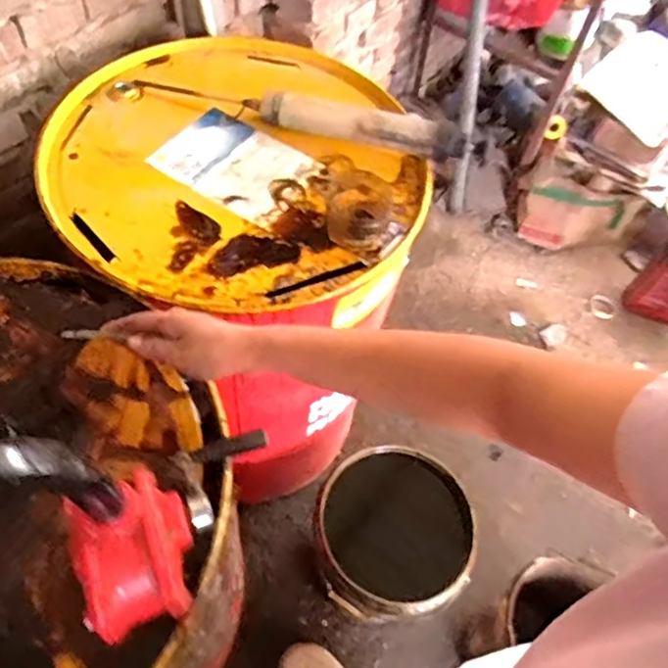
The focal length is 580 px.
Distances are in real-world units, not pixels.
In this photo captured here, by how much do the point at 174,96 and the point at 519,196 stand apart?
1.35 metres

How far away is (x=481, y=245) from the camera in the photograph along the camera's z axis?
6.379 ft

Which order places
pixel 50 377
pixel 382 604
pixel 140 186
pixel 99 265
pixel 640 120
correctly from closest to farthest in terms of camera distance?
pixel 50 377 < pixel 99 265 < pixel 140 186 < pixel 382 604 < pixel 640 120

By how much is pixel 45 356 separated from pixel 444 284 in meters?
1.33

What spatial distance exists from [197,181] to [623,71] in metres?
1.50

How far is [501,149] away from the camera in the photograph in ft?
6.25

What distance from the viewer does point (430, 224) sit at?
1885 millimetres

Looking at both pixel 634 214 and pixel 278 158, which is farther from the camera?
pixel 634 214

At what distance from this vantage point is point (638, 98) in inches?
69.40

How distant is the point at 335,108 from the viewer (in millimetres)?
877

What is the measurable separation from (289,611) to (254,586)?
99 mm

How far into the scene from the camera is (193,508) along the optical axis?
432 mm

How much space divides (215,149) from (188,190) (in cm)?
8.9

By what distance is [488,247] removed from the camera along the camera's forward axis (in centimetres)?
195.4

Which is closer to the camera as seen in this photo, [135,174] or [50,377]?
[50,377]

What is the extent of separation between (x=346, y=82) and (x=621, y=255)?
4.731 feet

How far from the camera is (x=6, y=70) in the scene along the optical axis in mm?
865

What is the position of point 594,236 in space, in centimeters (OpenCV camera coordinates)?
(87.3, -32.7, 194.6)

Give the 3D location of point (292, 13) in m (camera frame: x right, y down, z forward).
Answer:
(-0.086, -0.666, 1.205)

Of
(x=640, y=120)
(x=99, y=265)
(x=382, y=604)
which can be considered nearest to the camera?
(x=99, y=265)

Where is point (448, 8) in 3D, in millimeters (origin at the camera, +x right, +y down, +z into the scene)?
(321, -917, 1632)

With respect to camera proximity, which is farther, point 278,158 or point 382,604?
point 382,604

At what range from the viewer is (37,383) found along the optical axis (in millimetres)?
653
